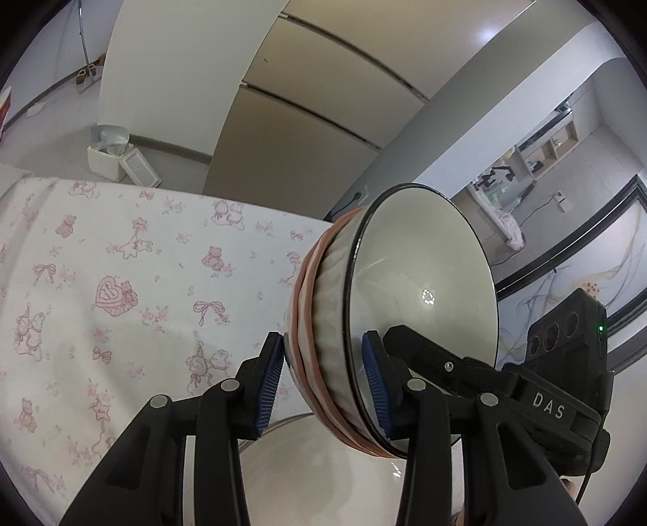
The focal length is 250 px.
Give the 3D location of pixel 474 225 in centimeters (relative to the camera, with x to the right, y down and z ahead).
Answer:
(82.1, -25.6, 115.0)

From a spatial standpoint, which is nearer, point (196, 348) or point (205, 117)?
point (196, 348)

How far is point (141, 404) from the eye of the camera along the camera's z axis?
13.6cm

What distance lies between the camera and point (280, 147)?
0.73m

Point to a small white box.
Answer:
(113,161)

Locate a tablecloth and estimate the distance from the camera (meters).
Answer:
(121,283), 0.172 meters

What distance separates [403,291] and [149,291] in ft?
0.69

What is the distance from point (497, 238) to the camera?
4.091 feet

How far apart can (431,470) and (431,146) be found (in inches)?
44.29

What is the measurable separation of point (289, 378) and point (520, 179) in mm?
2033

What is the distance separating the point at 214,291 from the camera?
225 mm

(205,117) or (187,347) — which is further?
(205,117)

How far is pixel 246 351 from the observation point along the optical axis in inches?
8.42

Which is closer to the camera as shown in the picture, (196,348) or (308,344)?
(308,344)

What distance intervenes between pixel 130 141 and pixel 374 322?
5.448ft

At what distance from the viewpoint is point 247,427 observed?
6.1cm

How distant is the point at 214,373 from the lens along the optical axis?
7.34 inches

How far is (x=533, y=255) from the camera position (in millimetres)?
1329

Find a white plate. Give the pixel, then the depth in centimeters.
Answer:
(323,469), 18.0 centimeters

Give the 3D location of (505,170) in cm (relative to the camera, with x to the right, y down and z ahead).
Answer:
(113.0, -63.5, 114.0)
